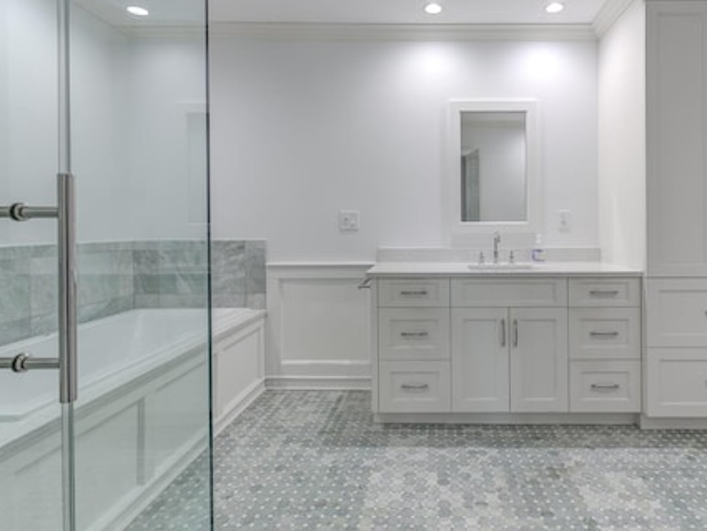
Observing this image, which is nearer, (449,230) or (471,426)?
(471,426)

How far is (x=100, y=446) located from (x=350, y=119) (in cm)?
278

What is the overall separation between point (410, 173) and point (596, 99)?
51.8 inches

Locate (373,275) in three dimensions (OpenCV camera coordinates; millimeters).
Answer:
(114, 48, 2768)

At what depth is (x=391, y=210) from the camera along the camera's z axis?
3.43 metres

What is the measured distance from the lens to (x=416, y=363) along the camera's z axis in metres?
2.81

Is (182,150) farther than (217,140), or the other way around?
(217,140)

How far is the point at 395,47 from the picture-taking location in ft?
10.9

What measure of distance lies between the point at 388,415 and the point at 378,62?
2225 mm

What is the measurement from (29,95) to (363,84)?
2.34m

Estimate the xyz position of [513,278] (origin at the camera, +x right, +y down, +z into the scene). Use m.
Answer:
(0.87, 0.07, 2.73)

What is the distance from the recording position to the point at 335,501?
81.8 inches

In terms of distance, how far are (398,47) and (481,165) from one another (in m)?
0.96

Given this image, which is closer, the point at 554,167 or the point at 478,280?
the point at 478,280

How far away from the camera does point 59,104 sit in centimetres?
89

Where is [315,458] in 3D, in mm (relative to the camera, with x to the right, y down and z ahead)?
(-170, 893, 2479)

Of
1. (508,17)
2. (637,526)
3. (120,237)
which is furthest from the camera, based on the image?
(508,17)

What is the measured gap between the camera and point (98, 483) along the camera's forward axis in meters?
1.00

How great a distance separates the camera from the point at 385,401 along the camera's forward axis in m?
2.82

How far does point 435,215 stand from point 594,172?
109 centimetres

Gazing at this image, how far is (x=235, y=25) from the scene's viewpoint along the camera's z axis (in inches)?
133

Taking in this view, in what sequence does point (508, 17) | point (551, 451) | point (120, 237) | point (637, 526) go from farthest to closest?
point (508, 17) → point (551, 451) → point (637, 526) → point (120, 237)

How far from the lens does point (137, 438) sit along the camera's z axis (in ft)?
3.54
